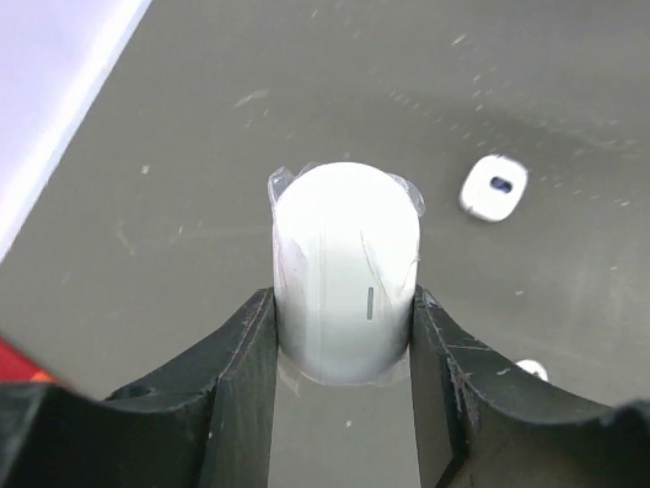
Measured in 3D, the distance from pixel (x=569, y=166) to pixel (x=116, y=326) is 43.6 cm.
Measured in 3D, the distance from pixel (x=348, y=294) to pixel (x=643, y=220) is 34.6 cm.
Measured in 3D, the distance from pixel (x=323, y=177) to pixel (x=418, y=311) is 4.3 cm.
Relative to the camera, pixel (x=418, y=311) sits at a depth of 12.7 cm.
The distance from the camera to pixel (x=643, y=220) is 36.7 cm.
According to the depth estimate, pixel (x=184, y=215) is 48.5 cm from the camera.
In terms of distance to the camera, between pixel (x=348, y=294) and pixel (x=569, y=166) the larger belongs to pixel (x=569, y=166).
